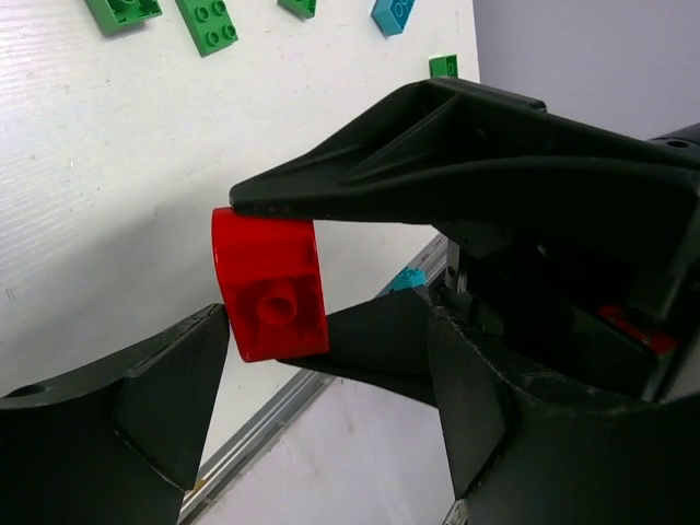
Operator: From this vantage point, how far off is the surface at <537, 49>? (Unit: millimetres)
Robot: 634
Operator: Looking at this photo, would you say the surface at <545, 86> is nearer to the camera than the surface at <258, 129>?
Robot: No.
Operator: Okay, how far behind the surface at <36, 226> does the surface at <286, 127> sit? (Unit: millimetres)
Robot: 130
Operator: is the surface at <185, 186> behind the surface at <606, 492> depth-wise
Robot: Yes.
